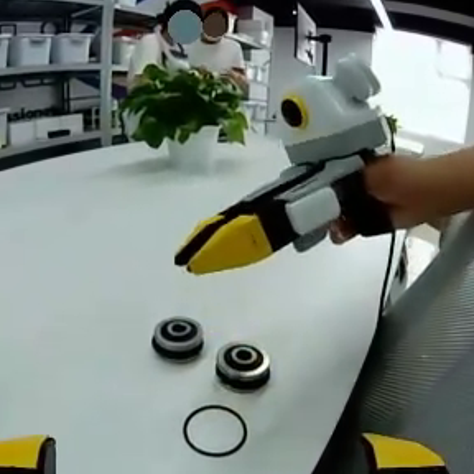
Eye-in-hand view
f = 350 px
the small metal wheel seen at (x=178, y=341) width, estimated:
4 centimeters
the small metal wheel seen at (x=178, y=341) z distance from camera:
28 centimeters
viewer distance to the green plant seen at (x=173, y=104):
83 centimeters
